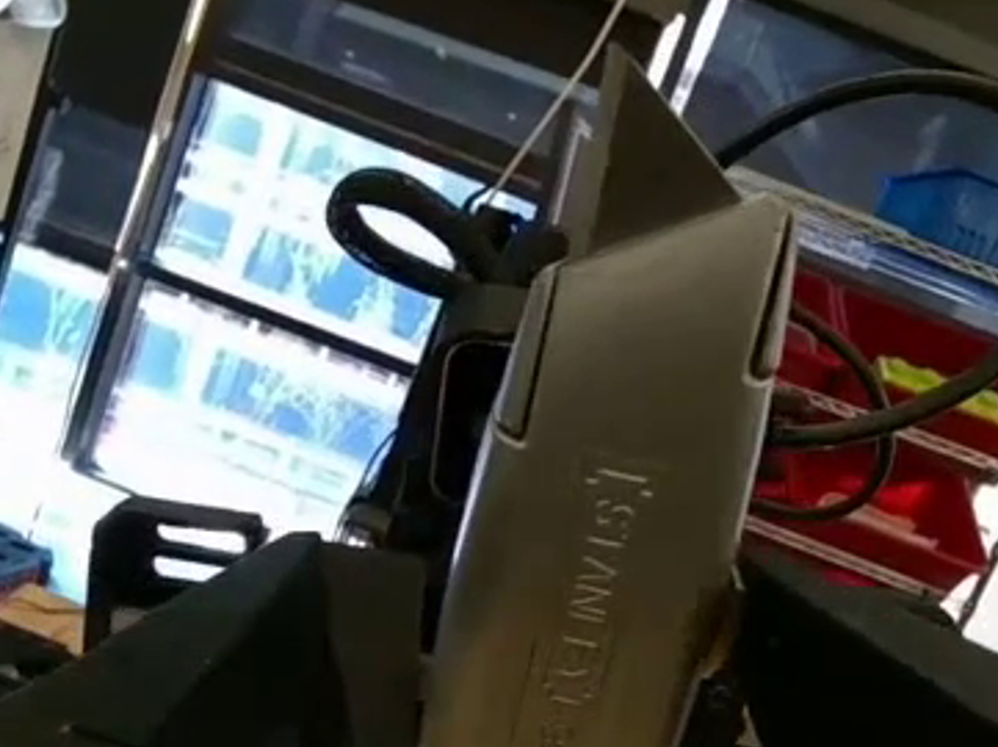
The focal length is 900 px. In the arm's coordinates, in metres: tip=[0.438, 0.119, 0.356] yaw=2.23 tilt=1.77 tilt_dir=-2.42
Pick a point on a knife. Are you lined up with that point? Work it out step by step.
Knife: at (609, 477)
Spot straight below the gripper: (473, 715)
Offset right in the image ≈ 0.004 m
Offset up in the image ≈ -0.006 m (measured in the arm's xy plane; from this camera angle, the point appears above the landing spot)
Image right, in the arm's axes = (cos(yaw), sin(yaw)) = (cos(2.23), sin(2.23)) = (-0.612, 0.790)
Image up, in the arm's axes = (-sin(yaw), cos(yaw)) = (-0.790, -0.612)
Move = offset right · image right + offset up · image up = 0.004 · (-0.612, 0.790) + (-0.006) · (-0.790, -0.612) = (0.002, 0.007) m
Goal = tip + move = (0.438, 0.119) + (0.002, 0.007) = (0.440, 0.126) m
Length of the move = √(0.002² + 0.007²) = 0.007 m
Lined up (within 0.02 m)? 0.007 < 0.02, so yes
